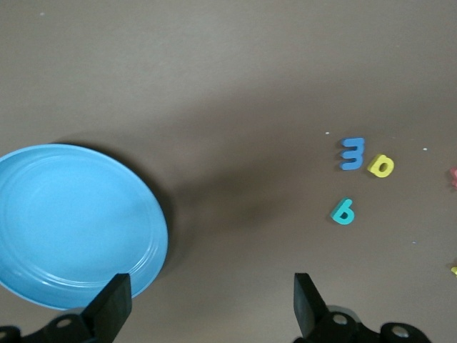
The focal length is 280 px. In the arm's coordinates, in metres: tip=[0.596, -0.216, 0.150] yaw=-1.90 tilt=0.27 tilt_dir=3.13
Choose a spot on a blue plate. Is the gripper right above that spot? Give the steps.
Blue plate: pixel (81, 221)
Where the gripper would land: (209, 184)
Offset right in the image ≈ -0.143 m
Offset up in the image ≈ -0.034 m
Image right, in the arm's axes = (cos(yaw), sin(yaw)) = (cos(-1.90), sin(-1.90)) = (-0.323, -0.946)
Image up, in the arm's axes = (-sin(yaw), cos(yaw)) = (0.946, -0.323)
Move = offset right × image right + offset up × image up = -0.143 × (-0.323, -0.946) + (-0.034) × (0.946, -0.323) = (0.014, 0.146) m
Goal = tip + move = (0.596, -0.216) + (0.014, 0.146) = (0.610, -0.070) m
Distance to move = √(0.014² + 0.146²) = 0.147 m
Lined up (within 0.02 m)? 0.147 ≥ 0.02, so no
